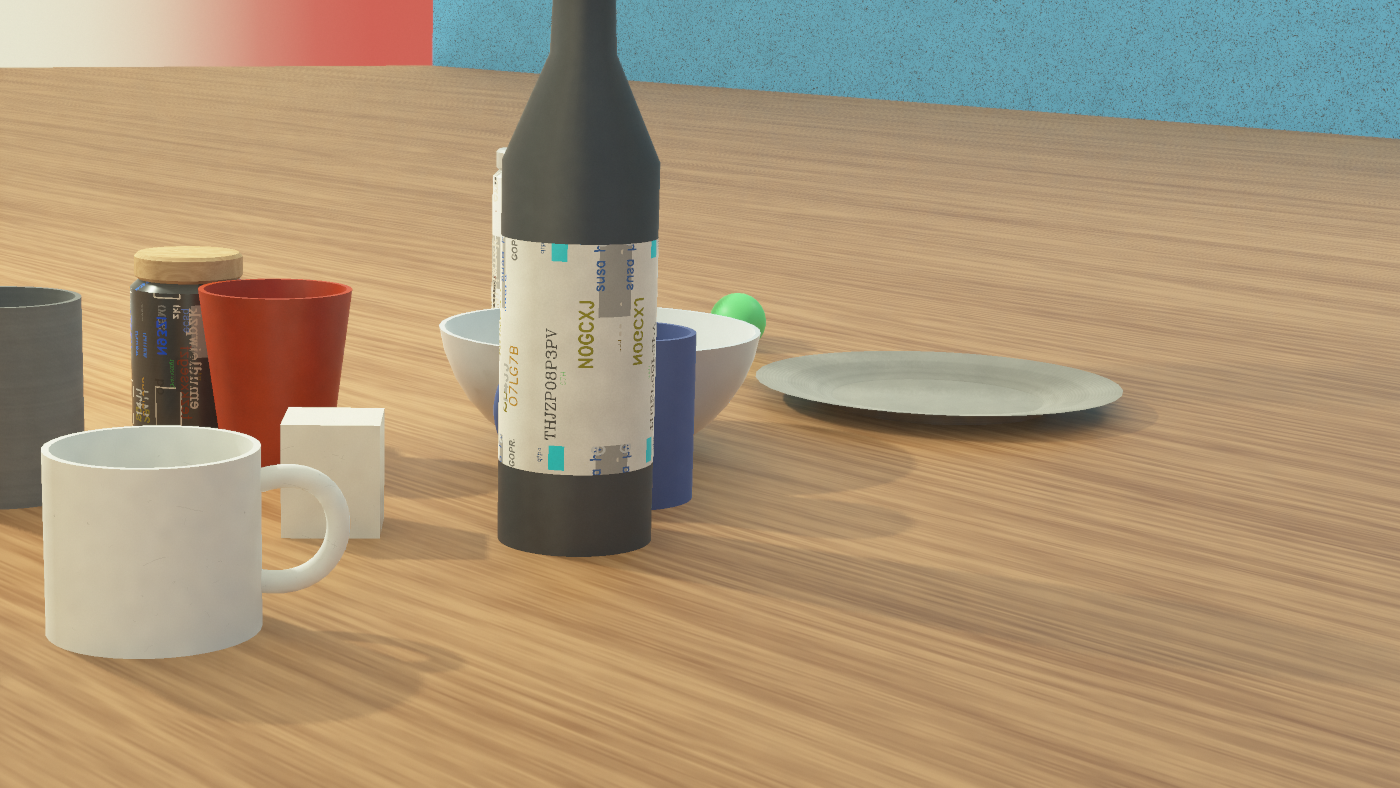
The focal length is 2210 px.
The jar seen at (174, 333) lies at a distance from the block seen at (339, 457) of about 23.1 cm.
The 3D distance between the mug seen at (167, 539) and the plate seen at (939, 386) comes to 74.9 cm.
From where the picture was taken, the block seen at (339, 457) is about 107.2 cm away.
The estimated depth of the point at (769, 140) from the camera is 397.4 cm.
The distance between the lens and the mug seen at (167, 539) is 87.5 cm.
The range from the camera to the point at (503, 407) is 106.6 cm.
